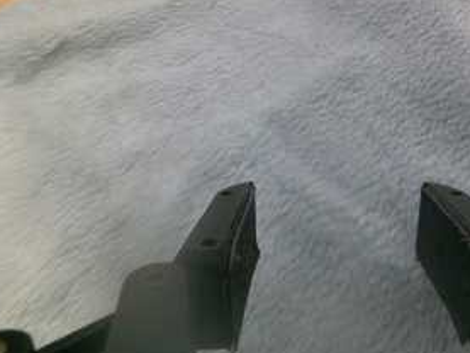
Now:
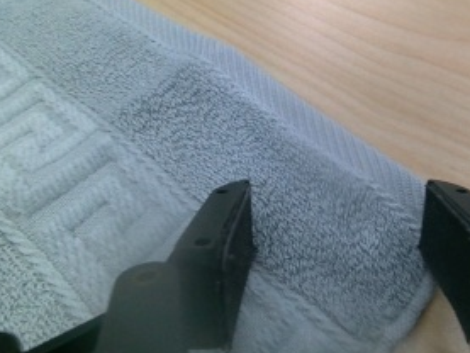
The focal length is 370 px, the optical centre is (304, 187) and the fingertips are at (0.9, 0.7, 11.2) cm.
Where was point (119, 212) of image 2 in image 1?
[297, 84]
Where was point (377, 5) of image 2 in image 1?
out of view
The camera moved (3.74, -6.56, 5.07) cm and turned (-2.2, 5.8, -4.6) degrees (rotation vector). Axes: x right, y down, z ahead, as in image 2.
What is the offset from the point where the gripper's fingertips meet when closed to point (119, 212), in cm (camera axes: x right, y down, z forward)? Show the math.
Match in image 1: (297, 84)
Lens distortion: small
Without the rotation = (297, 84) rotated by (2.2, -5.8, 4.6) degrees = (268, 66)
Disparity in x = 268 − 119 = 149 px
Pixels from centre = 268 − 304 = -36 px
Depth = (focal length × move right − pixels from centre × move ahead) / disparity = (370 × 3.74 − (-36) × 5.07) / 149 = (1383.8 − (-182.52)) / 149 = 1566.32 / 149 = 10.5 cm
Right of the camera = (x − centre x) × depth / focal length = (119 − 304) × 10.5 / 370 = -5.2 cm
Down from the camera = (y − centre y) × depth / focal length = (212 − 187) × 10.5 / 370 = 0.7 cm
From the fingertips = (right, down, depth) − fingertips = (-5.2, 0.7, 10.5) − (0.9, 0.7, 11.2) = (-6.1, 0.0, -0.7) cm
Would the fingertips close on that exact spot? no
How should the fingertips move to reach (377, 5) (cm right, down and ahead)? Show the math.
Match in image 1: out of view, so can't triangulate
Depth ≈ 16.6 cm
Right of the camera = (x − centre x) × depth / focal length = (377 − 304) × 16.6 / 370 = 3.3 cm
Down from the camera = (y − centre y) × depth / focal length = (5 − 187) × 16.6 / 370 = -8.2 cm
From the fingertips = (right, down, depth) − fingertips = (3.3, -8.2, 16.6) − (0.9, 0.7, 11.2) = (2.4, -8.9, 5.4) cm
Would the fingertips close on that exact spot? no
